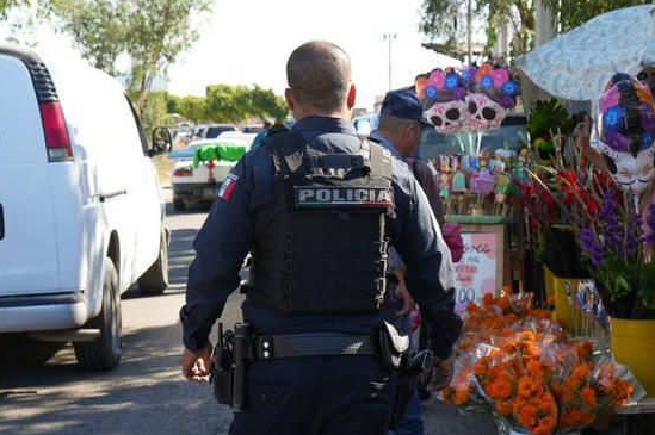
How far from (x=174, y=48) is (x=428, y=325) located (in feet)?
160

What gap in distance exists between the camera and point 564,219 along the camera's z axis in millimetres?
6798

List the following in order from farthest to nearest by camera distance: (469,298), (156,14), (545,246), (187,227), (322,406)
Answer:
1. (156,14)
2. (187,227)
3. (469,298)
4. (545,246)
5. (322,406)

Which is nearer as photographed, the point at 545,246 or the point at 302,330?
the point at 302,330

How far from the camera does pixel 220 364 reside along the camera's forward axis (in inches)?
157

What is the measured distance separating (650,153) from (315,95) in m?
2.46

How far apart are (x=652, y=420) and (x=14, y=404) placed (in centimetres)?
427

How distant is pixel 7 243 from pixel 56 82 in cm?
112

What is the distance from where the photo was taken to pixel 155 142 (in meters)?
12.3

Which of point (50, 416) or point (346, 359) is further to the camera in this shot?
point (50, 416)

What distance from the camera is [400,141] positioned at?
6.59 meters

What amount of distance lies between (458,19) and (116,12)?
2585cm

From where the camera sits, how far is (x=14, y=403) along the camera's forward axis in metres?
8.63

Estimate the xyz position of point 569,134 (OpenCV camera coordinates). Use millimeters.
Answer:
(1822, -630, 9418)

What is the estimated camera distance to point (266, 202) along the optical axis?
3.88 meters

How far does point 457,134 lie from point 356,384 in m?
6.06

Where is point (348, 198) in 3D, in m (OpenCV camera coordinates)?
(0.07, -0.06, 3.84)

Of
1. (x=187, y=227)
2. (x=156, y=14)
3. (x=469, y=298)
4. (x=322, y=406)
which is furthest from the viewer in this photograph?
(x=156, y=14)

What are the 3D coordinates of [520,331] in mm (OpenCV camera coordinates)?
(1016, 601, 6553)

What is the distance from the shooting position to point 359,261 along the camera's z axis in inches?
153

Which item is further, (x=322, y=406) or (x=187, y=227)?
(x=187, y=227)

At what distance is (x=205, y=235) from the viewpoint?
155 inches

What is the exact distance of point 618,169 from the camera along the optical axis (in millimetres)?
6036
